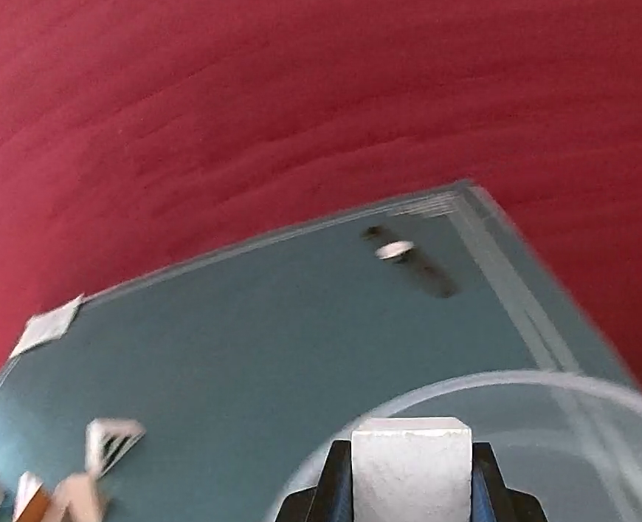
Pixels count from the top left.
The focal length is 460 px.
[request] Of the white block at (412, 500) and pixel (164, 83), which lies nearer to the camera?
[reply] That would be the white block at (412, 500).
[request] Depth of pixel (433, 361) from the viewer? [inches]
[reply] About 12.0in.
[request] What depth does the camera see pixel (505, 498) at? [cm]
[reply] It's 7.7cm away.
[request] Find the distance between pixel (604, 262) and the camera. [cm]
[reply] 63.1cm or so.
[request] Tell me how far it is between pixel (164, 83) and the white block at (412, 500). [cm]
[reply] It's about 62.6cm.
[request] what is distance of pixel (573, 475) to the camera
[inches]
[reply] Around 7.4in.
